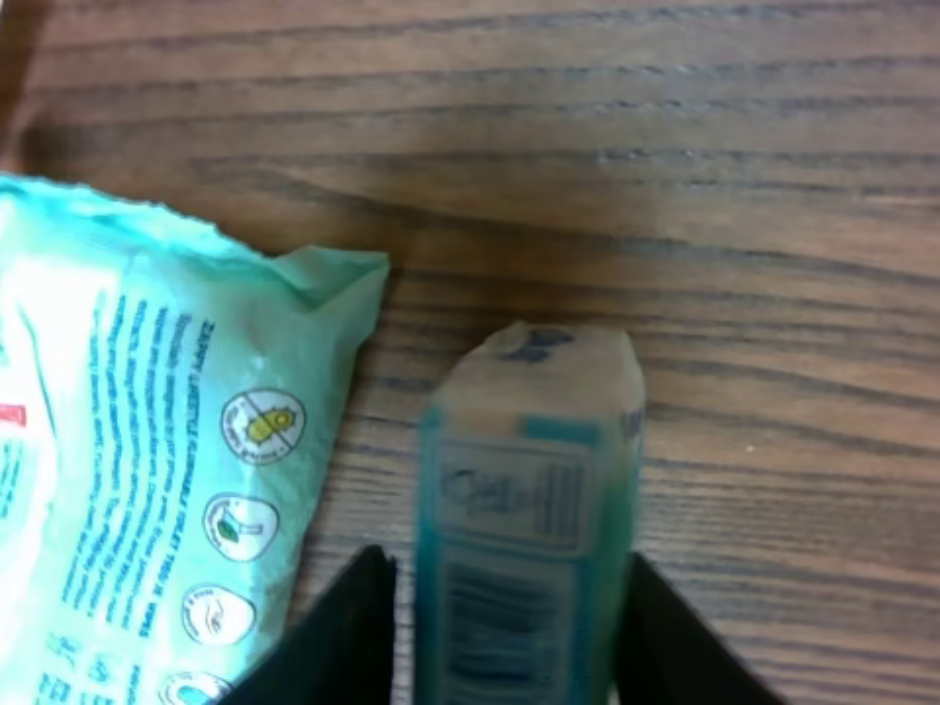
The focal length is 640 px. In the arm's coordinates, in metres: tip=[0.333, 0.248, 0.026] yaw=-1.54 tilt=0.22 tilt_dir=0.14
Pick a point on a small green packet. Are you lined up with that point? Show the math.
Small green packet: at (130, 353)
Going straight down, the gripper lands at: (521, 582)
Error right in the image ≈ -0.058 m
Error up in the image ≈ 0.034 m
Image right, in the arm's axes = (cos(yaw), sin(yaw)) = (cos(-1.54), sin(-1.54)) = (0.031, -1.000)
Image up, in the arm's axes = (-sin(yaw), cos(yaw)) = (1.000, 0.031)
Move = error right × image right + error up × image up = -0.058 × (0.031, -1.000) + 0.034 × (1.000, 0.031) = (0.032, 0.059) m
Goal = tip + move = (0.333, 0.248) + (0.032, 0.059) = (0.365, 0.307) m
Distance to move = √(0.032² + 0.059²) = 0.067 m
Lined up (within 0.02 m)? 0.067 ≥ 0.02, so no
